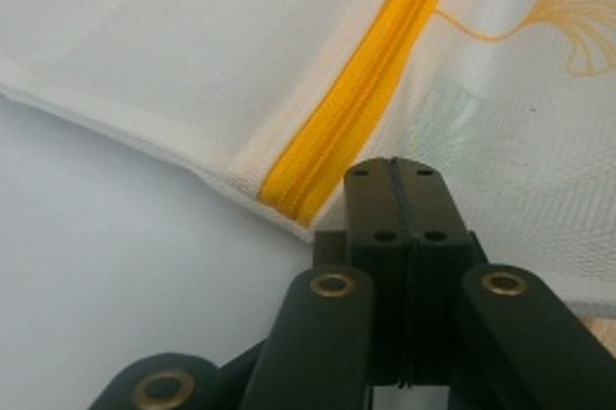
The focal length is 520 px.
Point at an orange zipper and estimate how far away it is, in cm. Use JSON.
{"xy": [363, 84], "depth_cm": 12.6}
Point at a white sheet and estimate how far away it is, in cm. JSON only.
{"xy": [31, 292], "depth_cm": 10.9}
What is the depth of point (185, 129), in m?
0.119
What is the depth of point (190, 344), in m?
0.103
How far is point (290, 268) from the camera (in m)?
0.110
